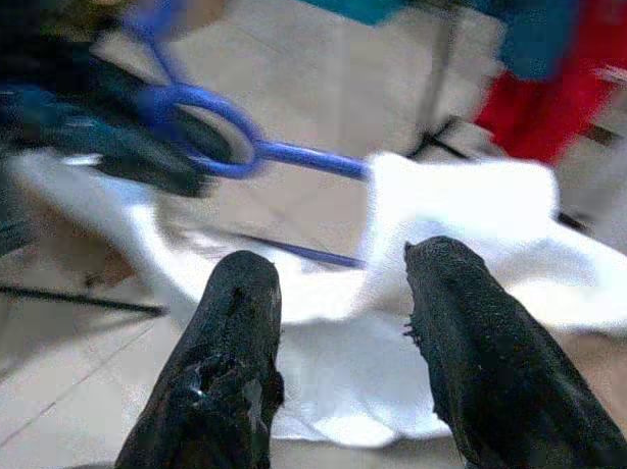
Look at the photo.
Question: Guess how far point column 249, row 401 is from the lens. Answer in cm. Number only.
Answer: 6.1

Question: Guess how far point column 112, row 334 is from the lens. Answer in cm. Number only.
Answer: 93.5

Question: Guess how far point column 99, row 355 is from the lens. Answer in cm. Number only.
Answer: 91.7

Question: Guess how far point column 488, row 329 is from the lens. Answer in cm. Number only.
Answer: 6.3

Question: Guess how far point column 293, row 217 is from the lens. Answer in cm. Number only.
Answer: 103.9

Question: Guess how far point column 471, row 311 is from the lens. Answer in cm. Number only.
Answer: 6.7

